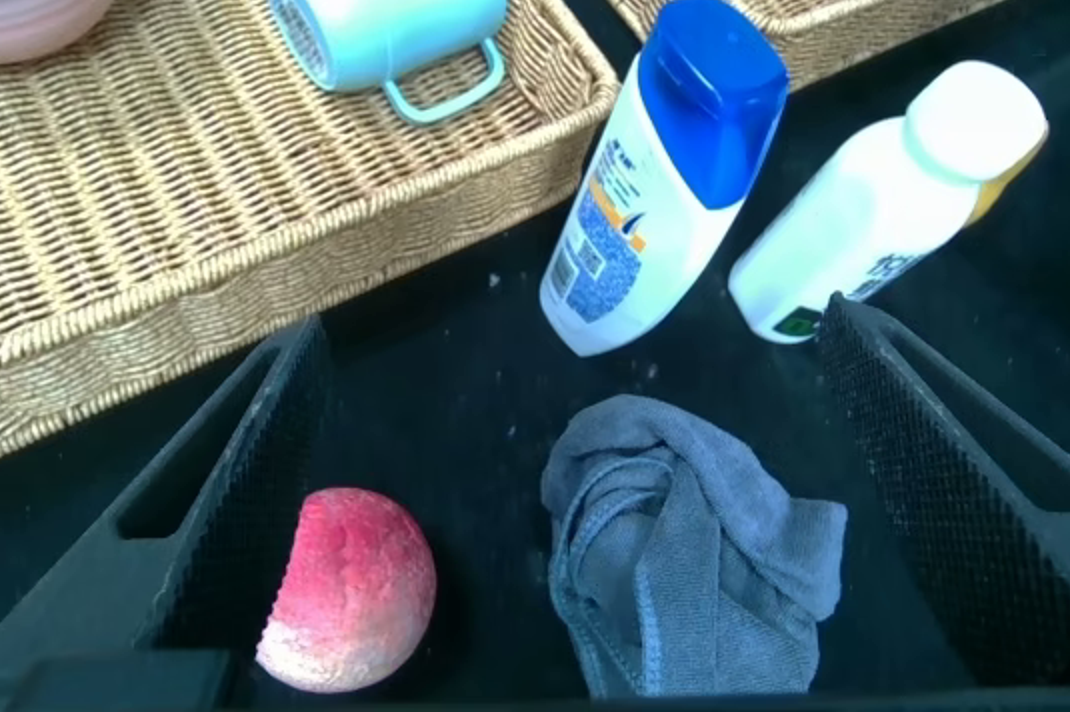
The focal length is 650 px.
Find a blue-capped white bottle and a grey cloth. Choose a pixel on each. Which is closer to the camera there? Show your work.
Blue-capped white bottle: pixel (691, 125), depth: about 18.8 cm
Grey cloth: pixel (697, 559), depth: about 22.2 cm
Comparison: 18.8 < 22.2
Answer: blue-capped white bottle
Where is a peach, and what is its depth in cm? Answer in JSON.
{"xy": [345, 631], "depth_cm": 19.6}
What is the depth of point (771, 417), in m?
0.324
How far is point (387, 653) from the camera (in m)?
0.205
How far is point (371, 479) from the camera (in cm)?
27.5
